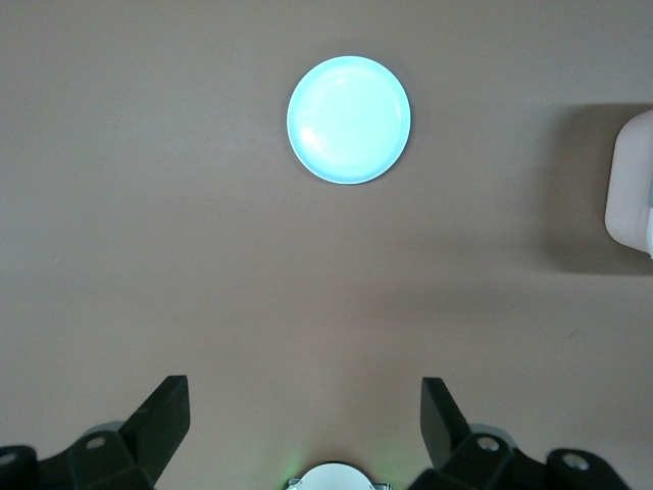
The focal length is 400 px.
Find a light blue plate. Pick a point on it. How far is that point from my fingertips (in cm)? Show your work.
Where the fingertips would meet: pixel (304, 399), depth ≈ 16.4 cm
Light blue plate: pixel (348, 107), depth ≈ 60.1 cm
Ahead = object depth - fingertip depth = 60.1 - 16.4 = 43.7 cm
Right of the fingertips ≈ 3.9 cm
Down from the fingertips ≈ -27.8 cm
Straight-line distance = sqrt(ahead^2 + right^2 + down^2) = sqrt(43.7^2 + 3.9^2 + (-27.8)^2) = 51.9 cm
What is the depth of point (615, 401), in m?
0.663
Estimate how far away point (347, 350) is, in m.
0.679
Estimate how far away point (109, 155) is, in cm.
64.5
